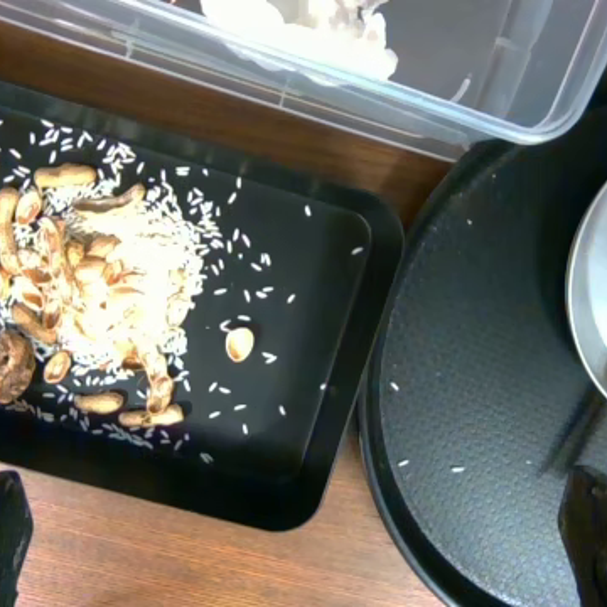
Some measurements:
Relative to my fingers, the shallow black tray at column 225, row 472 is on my left.
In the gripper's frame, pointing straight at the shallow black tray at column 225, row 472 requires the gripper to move down.
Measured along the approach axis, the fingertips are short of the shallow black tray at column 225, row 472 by 18 cm.
